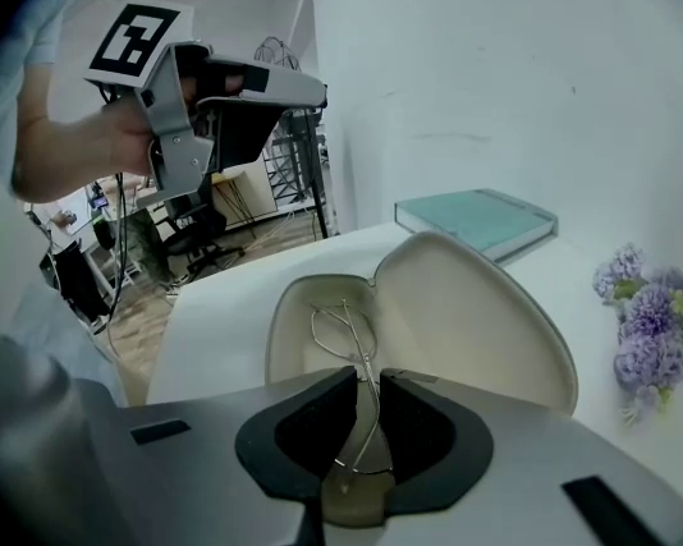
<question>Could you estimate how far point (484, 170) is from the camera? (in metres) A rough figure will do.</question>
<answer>~0.32 m</answer>
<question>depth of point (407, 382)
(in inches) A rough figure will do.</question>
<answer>~3 in</answer>
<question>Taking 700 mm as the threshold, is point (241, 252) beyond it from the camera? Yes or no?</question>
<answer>Yes</answer>
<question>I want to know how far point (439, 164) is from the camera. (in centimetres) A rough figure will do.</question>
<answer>~44 cm</answer>
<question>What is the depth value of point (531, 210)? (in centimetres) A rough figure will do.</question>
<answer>~23 cm</answer>
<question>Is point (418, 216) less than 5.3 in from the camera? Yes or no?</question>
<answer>No</answer>
